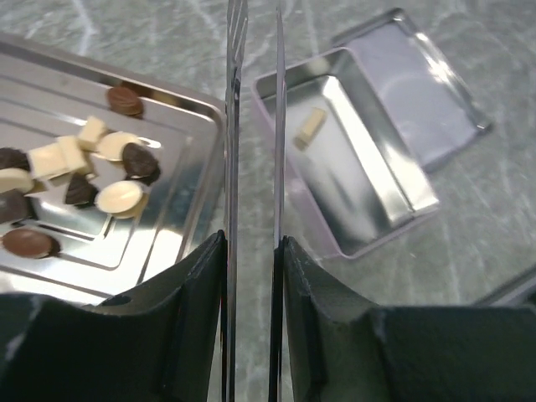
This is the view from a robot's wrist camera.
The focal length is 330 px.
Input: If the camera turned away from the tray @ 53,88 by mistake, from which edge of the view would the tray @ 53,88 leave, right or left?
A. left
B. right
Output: A
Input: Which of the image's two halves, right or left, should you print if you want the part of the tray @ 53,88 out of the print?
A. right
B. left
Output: A
